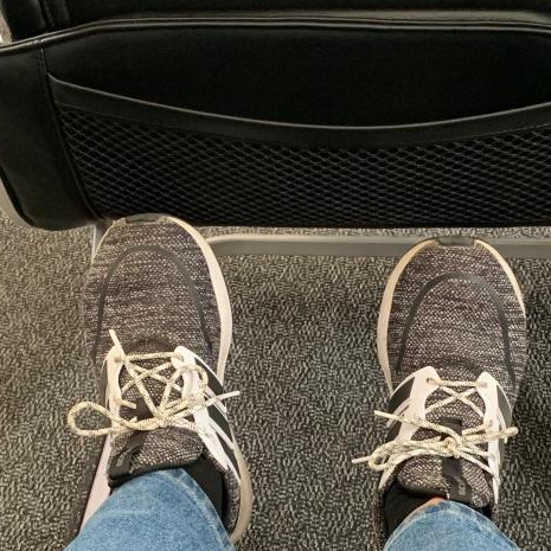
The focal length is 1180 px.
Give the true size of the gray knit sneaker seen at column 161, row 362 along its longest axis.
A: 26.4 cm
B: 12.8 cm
A
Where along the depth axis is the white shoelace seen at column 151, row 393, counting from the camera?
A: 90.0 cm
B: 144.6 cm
A
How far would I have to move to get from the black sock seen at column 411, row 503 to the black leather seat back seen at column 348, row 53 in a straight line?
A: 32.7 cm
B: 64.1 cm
A
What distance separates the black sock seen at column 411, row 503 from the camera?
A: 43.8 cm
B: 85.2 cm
B
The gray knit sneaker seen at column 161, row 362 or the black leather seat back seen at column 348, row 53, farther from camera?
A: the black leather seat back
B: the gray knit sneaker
B
